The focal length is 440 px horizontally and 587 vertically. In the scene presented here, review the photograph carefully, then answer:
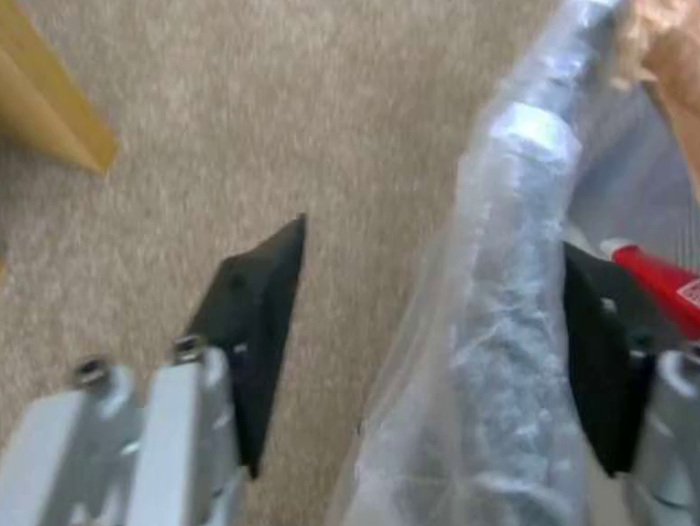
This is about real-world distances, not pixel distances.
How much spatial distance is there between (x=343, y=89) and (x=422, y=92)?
0.074m

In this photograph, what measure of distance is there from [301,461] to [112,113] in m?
0.297

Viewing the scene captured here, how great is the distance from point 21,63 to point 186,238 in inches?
5.46

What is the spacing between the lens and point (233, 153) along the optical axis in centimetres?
40.6

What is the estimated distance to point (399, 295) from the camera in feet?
1.172

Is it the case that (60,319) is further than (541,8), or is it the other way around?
(541,8)

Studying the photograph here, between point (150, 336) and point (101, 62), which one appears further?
point (101, 62)

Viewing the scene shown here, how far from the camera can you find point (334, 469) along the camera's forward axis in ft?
1.057

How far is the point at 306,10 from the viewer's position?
45.2 cm

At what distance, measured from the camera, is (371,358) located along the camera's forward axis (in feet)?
1.126

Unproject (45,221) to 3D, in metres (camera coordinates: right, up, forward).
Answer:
(-0.257, 0.026, 0.394)

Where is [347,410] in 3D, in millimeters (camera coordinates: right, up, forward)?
(-1, -82, 334)

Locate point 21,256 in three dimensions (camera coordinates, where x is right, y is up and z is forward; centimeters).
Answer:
(-27.1, 0.4, 38.6)

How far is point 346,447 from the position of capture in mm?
327

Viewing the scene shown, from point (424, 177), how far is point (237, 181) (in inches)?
6.44

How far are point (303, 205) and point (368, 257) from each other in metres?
0.067

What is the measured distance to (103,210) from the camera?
1.295 feet

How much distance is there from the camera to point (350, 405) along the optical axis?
33.5 cm

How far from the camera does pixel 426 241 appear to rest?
1.213 ft

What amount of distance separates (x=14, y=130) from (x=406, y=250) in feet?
1.120

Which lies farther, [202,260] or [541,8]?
[541,8]
